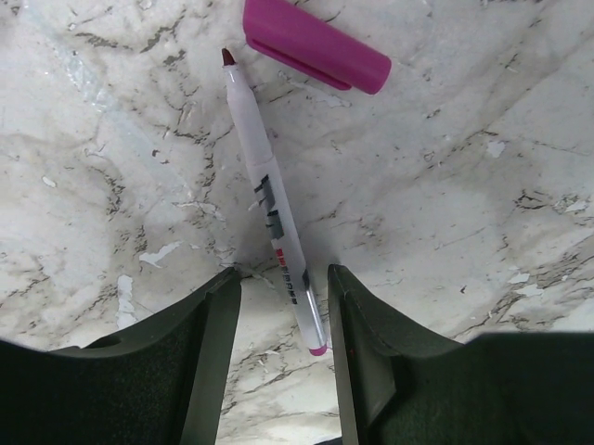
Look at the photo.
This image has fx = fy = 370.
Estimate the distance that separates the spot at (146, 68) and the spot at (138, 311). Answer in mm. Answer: approx. 104 mm
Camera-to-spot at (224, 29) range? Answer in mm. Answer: approx. 99 mm
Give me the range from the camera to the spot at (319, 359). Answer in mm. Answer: approx. 185 mm
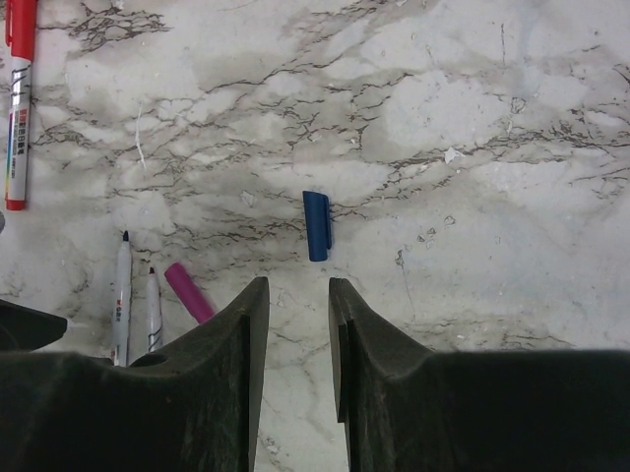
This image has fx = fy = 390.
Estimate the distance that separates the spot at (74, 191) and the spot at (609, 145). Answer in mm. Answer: approx. 326 mm
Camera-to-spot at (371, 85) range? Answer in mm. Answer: approx. 221 mm
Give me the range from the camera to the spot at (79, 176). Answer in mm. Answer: approx. 258 mm
